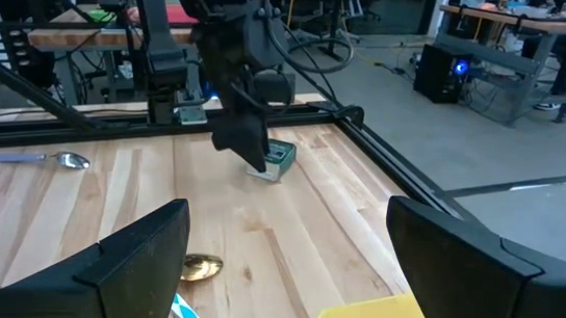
Tell me if the spot at pixel (530, 228) is farther away than the spot at pixel (361, 51).
[A] No [B] Yes
-> [A] No
What depth would a depth sensor at the camera report for the spot at pixel (353, 185)?
[A] 0.55 m [B] 0.95 m [C] 0.19 m [D] 0.32 m
-> [A] 0.55 m
From the camera's point of view, is the spot at pixel (499, 287) more than 0.1 m away?
[A] Yes [B] No
-> [B] No
Please determine whether the spot at pixel (206, 221) is closer to the camera than the spot at pixel (31, 51).
[A] No [B] Yes
-> [B] Yes
What's the distance from my viewpoint to the spot at pixel (120, 22)?
[A] 2.64 m [B] 4.58 m [C] 1.52 m
-> [C] 1.52 m
What's the length of the vector from the spot at pixel (206, 221) to the spot at pixel (530, 228)?
[A] 4.25 m [B] 2.04 m [C] 8.85 m
-> [B] 2.04 m
